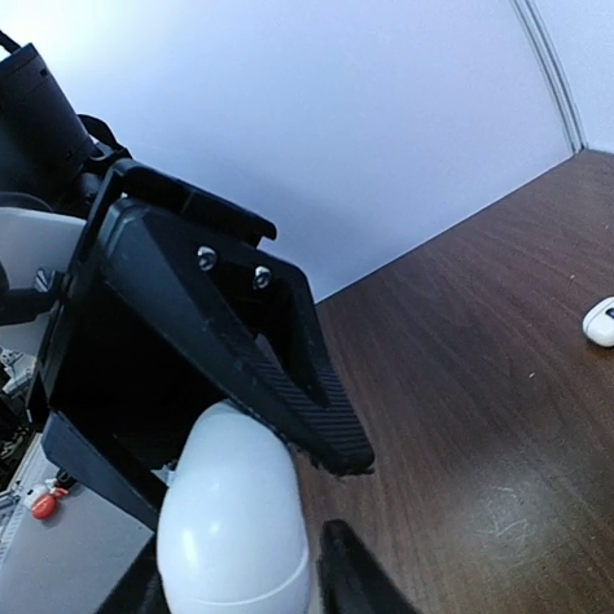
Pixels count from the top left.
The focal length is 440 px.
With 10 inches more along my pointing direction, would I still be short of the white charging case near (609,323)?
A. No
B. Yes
A. No
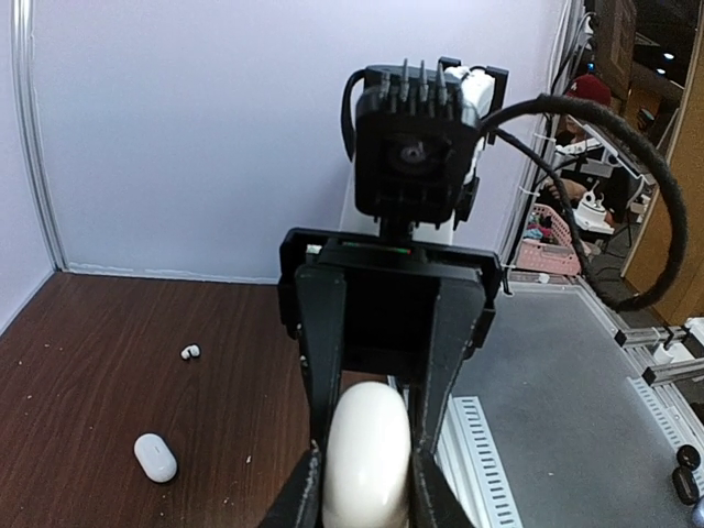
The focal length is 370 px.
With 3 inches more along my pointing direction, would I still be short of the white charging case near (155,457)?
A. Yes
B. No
A. Yes
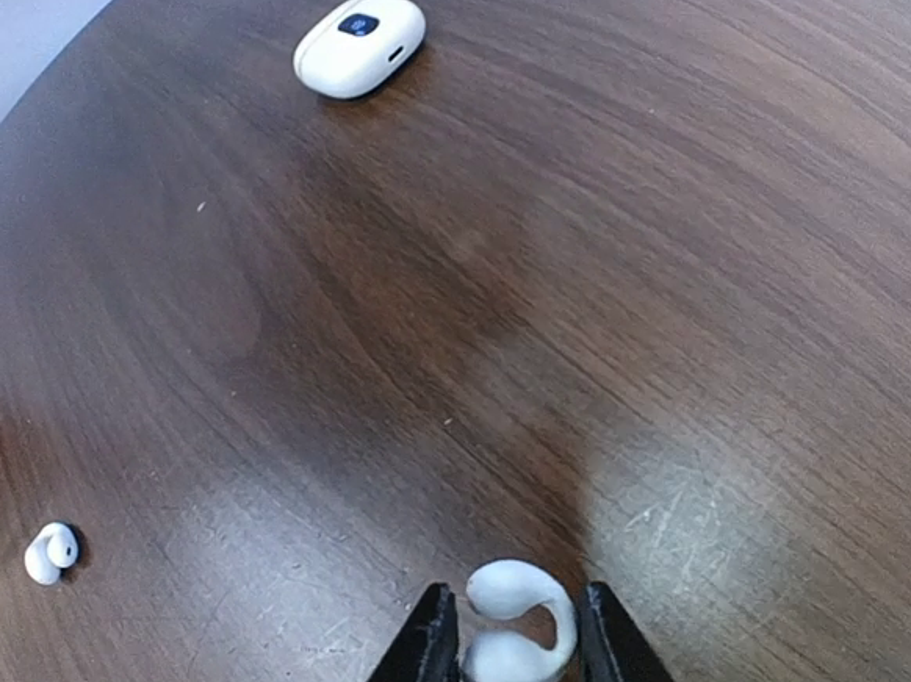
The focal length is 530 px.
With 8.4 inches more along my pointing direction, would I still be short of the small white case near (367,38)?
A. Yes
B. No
B. No
